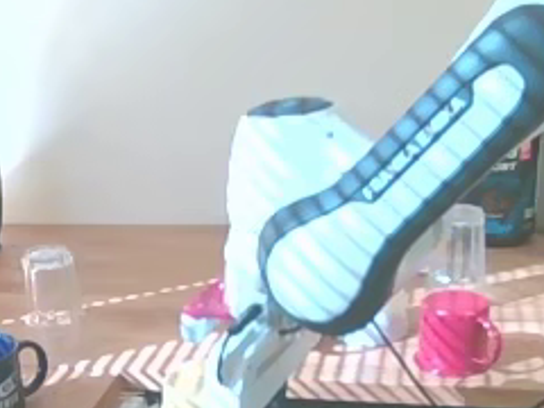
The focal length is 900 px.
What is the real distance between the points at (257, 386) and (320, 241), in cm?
19.3
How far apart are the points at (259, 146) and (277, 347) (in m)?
0.184
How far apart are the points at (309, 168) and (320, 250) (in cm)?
11.7
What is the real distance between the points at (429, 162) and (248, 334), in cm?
24.0
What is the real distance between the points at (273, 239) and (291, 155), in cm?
9.5
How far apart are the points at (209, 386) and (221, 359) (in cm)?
3.5
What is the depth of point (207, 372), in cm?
73.4
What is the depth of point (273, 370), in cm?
78.0
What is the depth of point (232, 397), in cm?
72.9
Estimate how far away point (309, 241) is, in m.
0.597
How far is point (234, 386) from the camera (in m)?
0.725
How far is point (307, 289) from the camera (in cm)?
60.5
